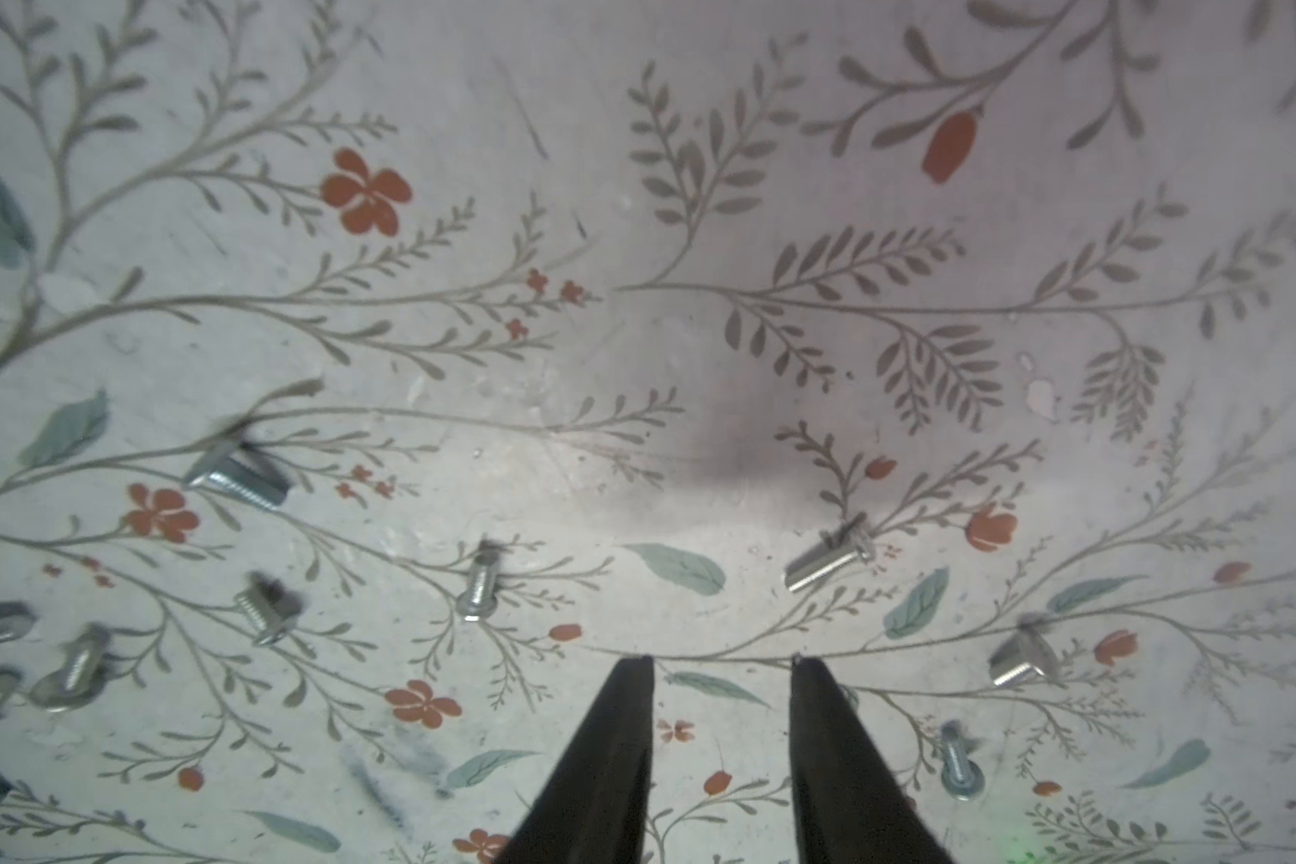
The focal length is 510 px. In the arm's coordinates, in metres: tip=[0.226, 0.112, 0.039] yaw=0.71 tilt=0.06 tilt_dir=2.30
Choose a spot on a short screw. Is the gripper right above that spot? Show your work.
Short screw: at (262, 615)
Going straight down, the gripper lands at: (722, 571)
Error right in the picture ≈ -0.108 m
Error up in the picture ≈ -0.007 m
Picture right, in the arm's axes = (cos(yaw), sin(yaw)) = (cos(0.71), sin(0.71)) = (0.758, 0.652)
Picture up, in the arm's axes = (-sin(yaw), cos(yaw)) = (-0.652, 0.758)
Move = error right × picture right + error up × picture up = -0.108 × (0.758, 0.652) + (-0.007) × (-0.652, 0.758) = (-0.077, -0.076) m
New position = tip + move = (0.226, 0.112) + (-0.077, -0.076) = (0.149, 0.036) m
Length of the move = √((-0.077)² + (-0.076)²) = 0.108 m
Lined up (within 0.02 m)? 0.108 ≥ 0.02, so no
